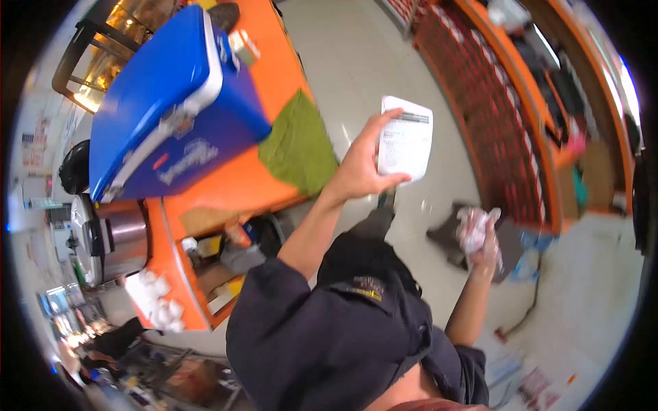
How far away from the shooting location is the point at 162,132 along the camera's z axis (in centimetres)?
26.9

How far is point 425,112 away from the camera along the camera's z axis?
264 millimetres

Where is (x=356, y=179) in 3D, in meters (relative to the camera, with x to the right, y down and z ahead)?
(0.034, -0.033, 0.287)

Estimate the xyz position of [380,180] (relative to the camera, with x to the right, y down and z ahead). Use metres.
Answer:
(0.070, -0.032, 0.294)

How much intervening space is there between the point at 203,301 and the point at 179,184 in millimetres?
504

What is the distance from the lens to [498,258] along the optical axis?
0.333 metres

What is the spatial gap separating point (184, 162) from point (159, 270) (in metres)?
0.630

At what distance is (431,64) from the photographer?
1247 mm

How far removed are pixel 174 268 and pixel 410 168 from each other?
0.901 m

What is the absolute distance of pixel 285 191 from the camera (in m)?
0.591

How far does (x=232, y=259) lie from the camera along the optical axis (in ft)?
3.130

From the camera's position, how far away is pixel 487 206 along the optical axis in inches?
44.10

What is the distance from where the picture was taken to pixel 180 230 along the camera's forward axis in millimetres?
636

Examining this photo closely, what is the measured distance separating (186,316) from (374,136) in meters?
0.991

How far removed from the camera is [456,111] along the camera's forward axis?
117.1 cm

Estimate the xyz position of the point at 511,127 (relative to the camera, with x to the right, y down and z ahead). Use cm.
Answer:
(92.3, -38.8, 72.9)
